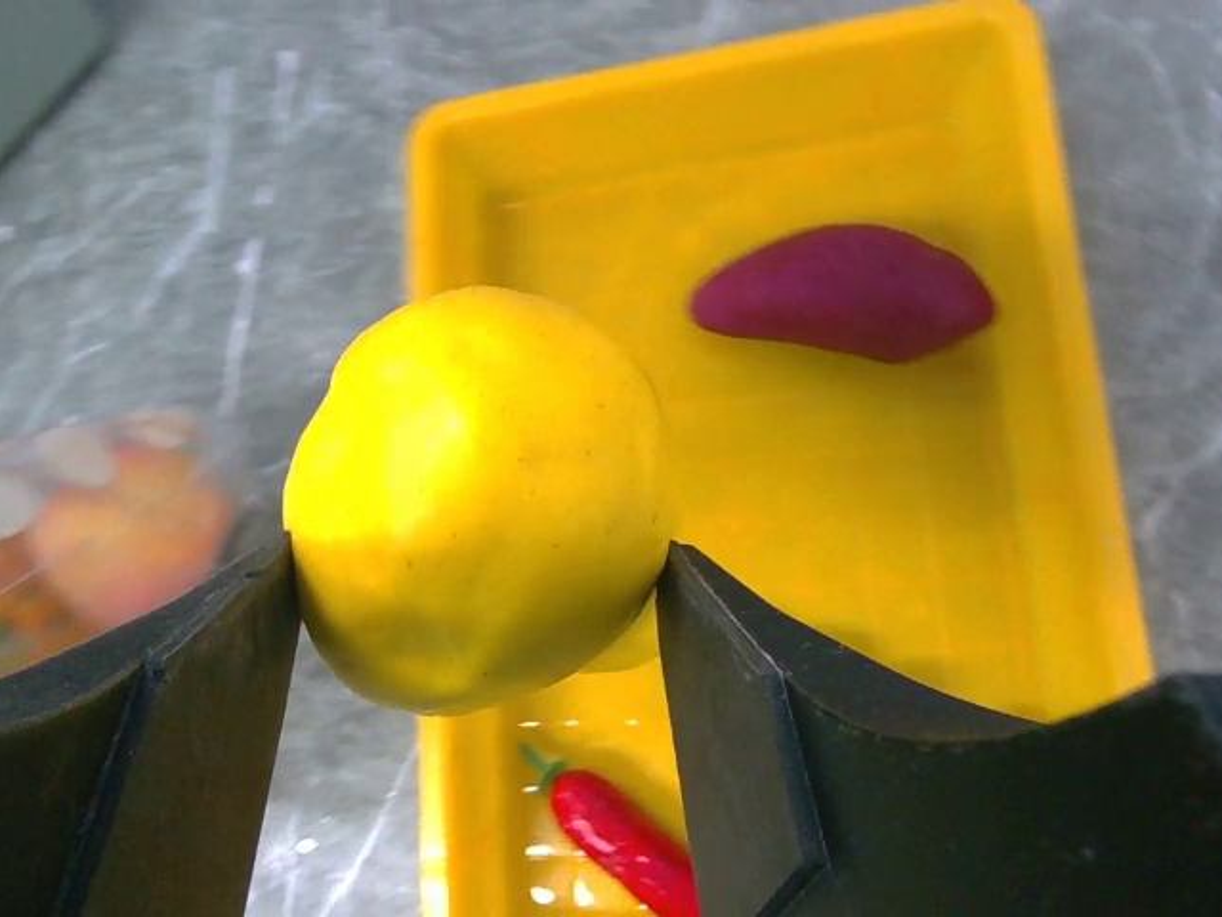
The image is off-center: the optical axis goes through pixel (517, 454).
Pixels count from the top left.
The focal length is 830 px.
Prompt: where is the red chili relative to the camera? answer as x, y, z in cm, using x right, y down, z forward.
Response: [4.3, 15.1, 31.9]

